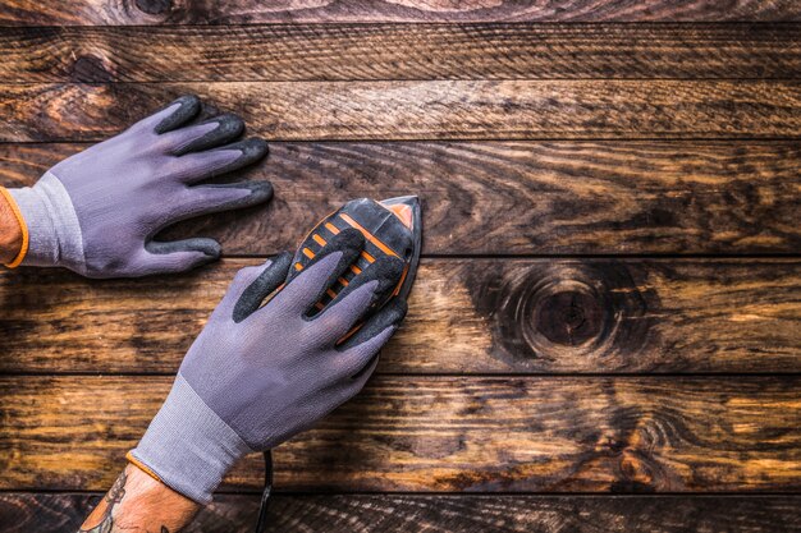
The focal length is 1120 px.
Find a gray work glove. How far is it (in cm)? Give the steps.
Position in the image: (269, 364)
Edges: (151, 474), (392, 257)
Apparent span = sqrt((392 - 151)^2 + (474 - 257)^2) = 324 px
True span: about 25.9 cm
Depth = focal length * true span / apparent span = 1120 * 25.9 / 324 = 89.5 cm
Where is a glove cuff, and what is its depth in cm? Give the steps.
Position in the image: (188, 445)
Edges: (173, 384), (210, 501)
Apparent span = sqrt((210 - 173)^2 + (501 - 384)^2) = 123 px
True span: about 9.8 cm
Depth = focal length * true span / apparent span = 1120 * 9.8 / 123 = 89.2 cm
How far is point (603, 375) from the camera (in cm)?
95.1
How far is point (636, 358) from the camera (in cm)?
95.1
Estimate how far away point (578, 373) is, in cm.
95.1
